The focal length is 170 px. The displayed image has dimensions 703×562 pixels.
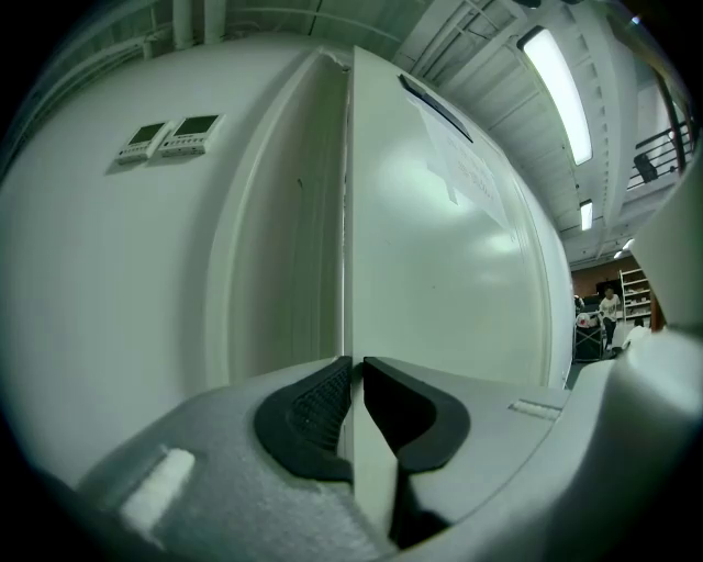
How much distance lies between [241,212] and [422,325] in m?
0.205

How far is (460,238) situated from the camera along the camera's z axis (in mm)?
181

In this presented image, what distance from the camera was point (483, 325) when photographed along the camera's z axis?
17.8cm

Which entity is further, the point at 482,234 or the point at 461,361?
the point at 482,234

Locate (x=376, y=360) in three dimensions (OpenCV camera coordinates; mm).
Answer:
(15, 52, 96)

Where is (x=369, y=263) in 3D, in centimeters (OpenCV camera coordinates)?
(1.2, -1.0, 11.8)

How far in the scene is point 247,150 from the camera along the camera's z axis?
15.1 cm

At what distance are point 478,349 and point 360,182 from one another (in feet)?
0.750

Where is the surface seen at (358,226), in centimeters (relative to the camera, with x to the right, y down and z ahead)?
(0.5, -3.7, 11.7)

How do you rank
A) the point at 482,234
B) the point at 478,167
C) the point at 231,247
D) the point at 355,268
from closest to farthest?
the point at 355,268, the point at 231,247, the point at 482,234, the point at 478,167

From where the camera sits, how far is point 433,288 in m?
0.147

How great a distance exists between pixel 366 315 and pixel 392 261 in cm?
4.9

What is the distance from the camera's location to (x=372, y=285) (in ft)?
0.409

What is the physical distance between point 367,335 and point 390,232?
86 mm

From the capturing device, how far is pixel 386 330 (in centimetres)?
12.4

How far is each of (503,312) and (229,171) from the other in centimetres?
43.4

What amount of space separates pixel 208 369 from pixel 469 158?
0.565 m

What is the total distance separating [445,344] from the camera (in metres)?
0.145

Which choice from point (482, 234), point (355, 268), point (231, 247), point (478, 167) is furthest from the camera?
point (478, 167)

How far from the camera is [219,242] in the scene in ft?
0.431

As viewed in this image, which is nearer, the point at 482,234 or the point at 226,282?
the point at 226,282

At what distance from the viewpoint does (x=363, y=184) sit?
0.126 m
